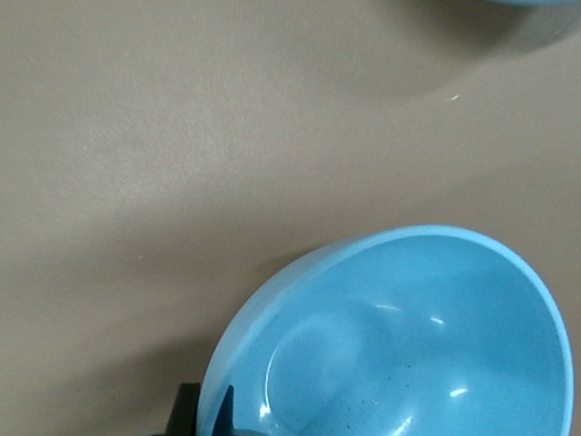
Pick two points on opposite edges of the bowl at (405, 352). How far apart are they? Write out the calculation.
Physical size ≈ 12.2 cm
Edges: (220, 341), (572, 387)
Size in pixels = √((572 - 220)² + (387 - 341)²) = 355 px
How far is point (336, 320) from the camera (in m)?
0.19
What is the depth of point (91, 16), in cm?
19.6
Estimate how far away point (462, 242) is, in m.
0.15
